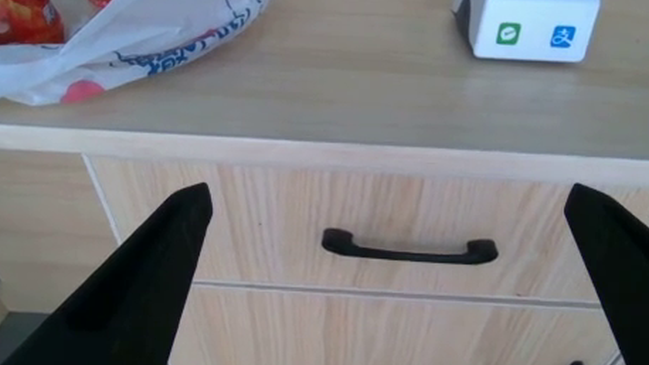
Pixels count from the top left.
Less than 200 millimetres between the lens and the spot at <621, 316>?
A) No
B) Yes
B
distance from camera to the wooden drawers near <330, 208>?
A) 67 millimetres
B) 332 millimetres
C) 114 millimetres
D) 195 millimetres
B
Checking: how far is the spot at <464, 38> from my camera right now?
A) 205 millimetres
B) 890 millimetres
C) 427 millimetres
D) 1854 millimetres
C
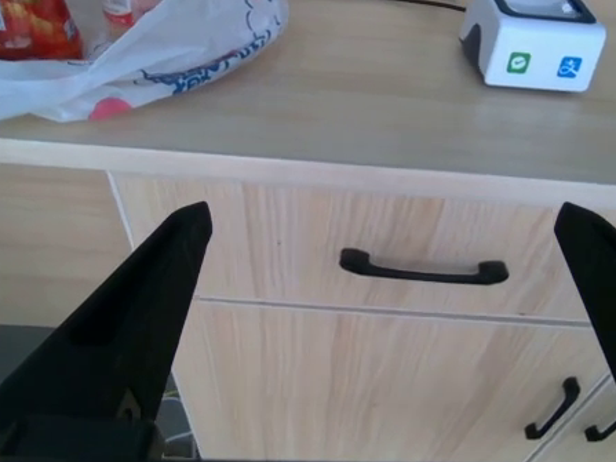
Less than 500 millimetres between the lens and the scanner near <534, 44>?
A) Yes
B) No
A
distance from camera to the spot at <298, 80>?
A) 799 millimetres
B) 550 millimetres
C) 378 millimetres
C
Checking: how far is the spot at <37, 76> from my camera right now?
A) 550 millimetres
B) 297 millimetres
B
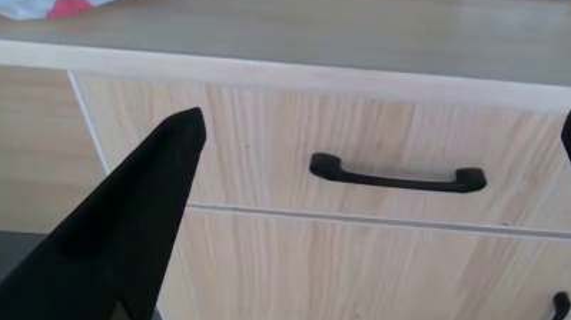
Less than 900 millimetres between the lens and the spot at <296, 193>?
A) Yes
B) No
A
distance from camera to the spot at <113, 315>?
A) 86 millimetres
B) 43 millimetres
A
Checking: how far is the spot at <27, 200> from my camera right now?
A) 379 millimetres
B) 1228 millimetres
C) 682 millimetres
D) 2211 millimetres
B
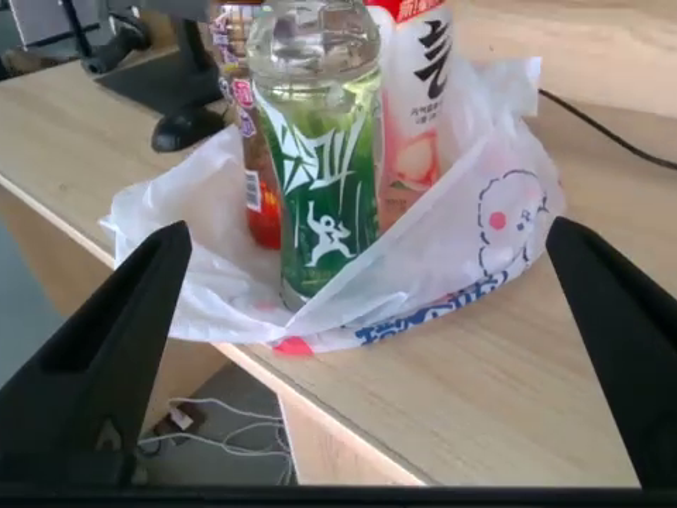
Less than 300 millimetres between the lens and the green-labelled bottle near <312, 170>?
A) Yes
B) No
A
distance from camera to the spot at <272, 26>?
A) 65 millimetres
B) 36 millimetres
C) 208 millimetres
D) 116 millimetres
C
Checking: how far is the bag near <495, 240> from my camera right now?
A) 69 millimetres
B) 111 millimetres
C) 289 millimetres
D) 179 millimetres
C
